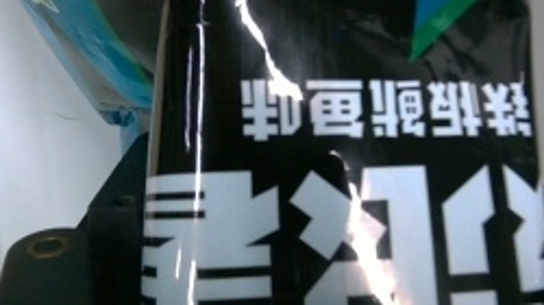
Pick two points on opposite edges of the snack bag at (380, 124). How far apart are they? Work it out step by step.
Actual size ≈ 5.1 cm
Endpoints: (150, 137), (530, 117)
Apparent size = √((530 - 150)² + (137 - 117)²) = 381 px
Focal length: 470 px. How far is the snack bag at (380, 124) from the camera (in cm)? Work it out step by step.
Depth = focal length × actual size / apparent size = 470 × 5.1 / 381 = 6.3 cm
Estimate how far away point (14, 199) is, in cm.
14.6
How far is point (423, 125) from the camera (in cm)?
6.2
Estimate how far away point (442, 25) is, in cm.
6.2
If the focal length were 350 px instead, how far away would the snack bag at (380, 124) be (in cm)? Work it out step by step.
Depth = focal length × actual size / apparent size = 350 × 5.1 / 381 = 4.7 cm
